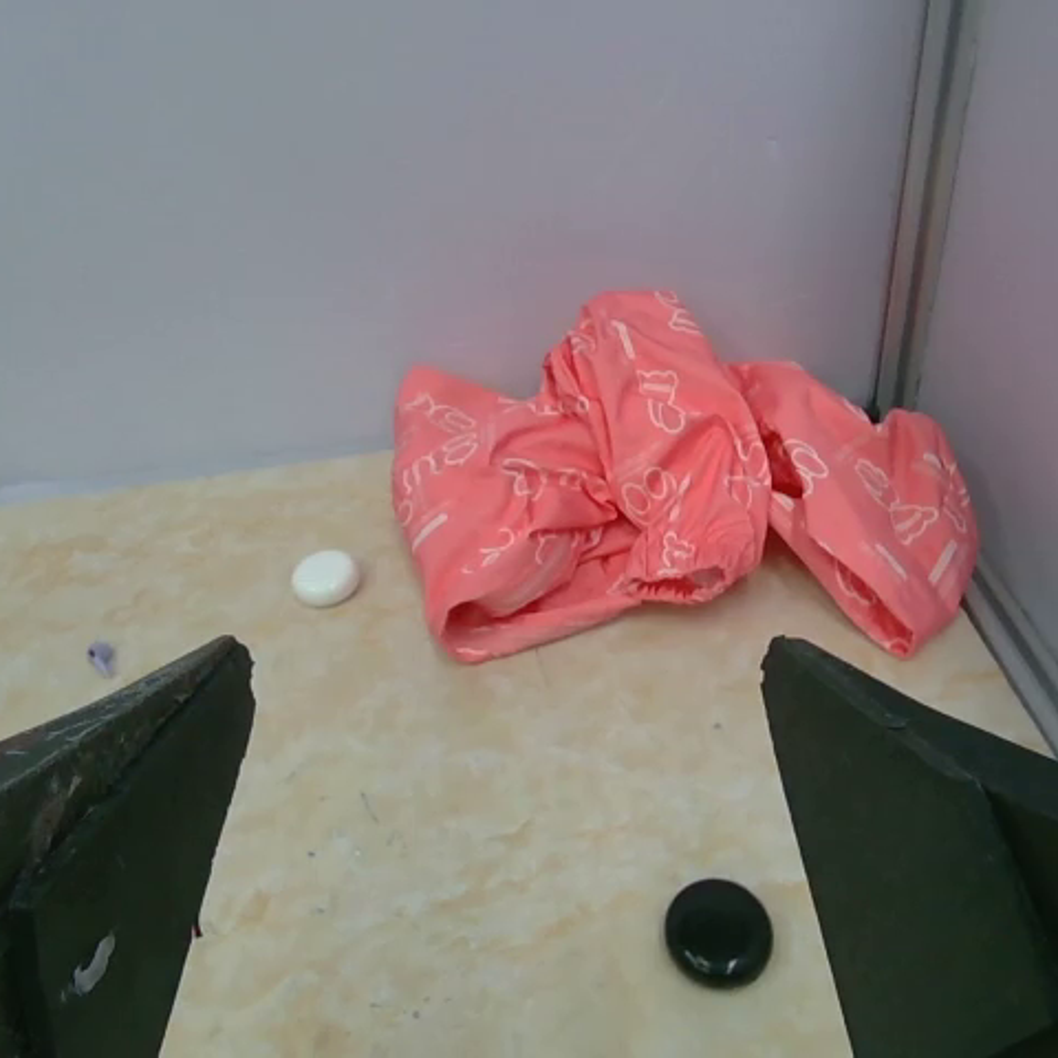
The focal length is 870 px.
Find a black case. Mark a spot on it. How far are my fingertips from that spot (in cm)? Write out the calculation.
Where the fingertips would meet: pixel (513, 653), depth ≈ 14.9 cm
Black case: pixel (719, 933), depth ≈ 39.0 cm
Ahead = object depth - fingertip depth = 39.0 - 14.9 = 24.1 cm
Right of the fingertips ≈ 8.7 cm
Down from the fingertips ≈ 16.0 cm
Total distance = √(ahead² + right² + down²) = √(24.1² + 8.7² + 16.0²) = 30.2 cm
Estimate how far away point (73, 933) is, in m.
0.090
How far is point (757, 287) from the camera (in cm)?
70.5
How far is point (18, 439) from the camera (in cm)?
77.1
